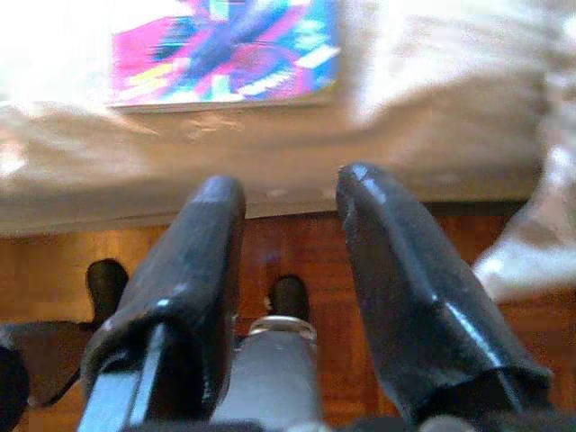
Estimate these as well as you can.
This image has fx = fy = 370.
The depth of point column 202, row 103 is 247 mm.
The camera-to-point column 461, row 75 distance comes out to 236 mm.
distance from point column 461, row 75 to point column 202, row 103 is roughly 175 mm
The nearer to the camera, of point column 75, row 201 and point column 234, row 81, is point column 234, row 81.
